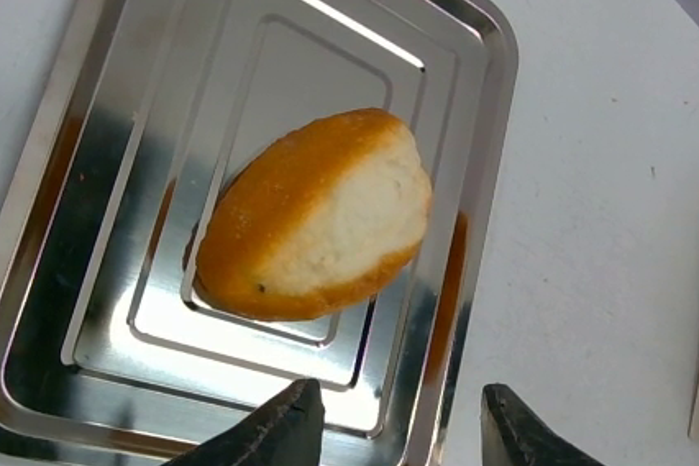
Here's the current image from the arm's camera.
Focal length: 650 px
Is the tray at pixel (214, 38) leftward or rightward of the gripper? left
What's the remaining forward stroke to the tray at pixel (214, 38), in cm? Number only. 26.2
